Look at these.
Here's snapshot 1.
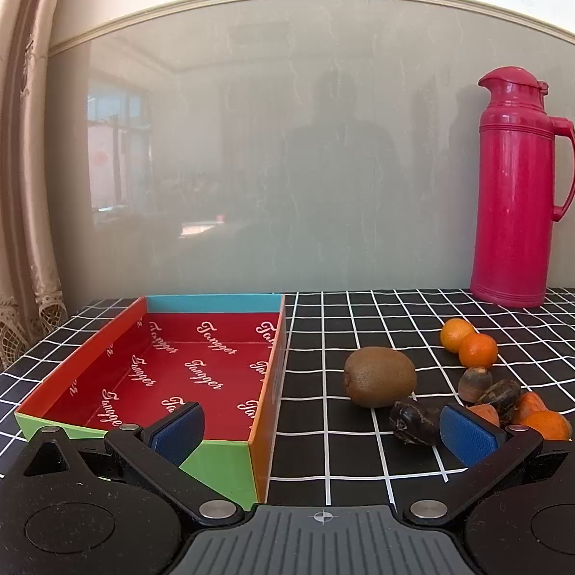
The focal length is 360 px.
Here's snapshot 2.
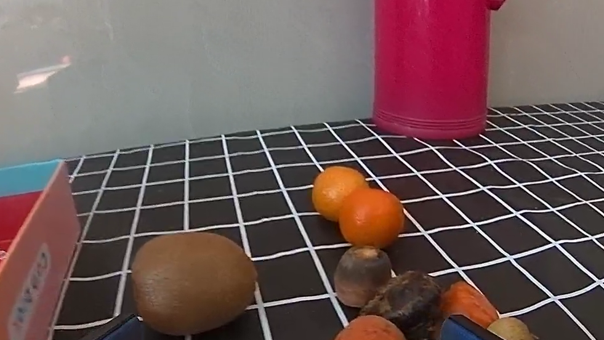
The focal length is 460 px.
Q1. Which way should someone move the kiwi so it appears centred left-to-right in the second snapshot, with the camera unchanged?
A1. Right

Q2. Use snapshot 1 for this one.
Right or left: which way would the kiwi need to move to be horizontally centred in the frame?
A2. Left

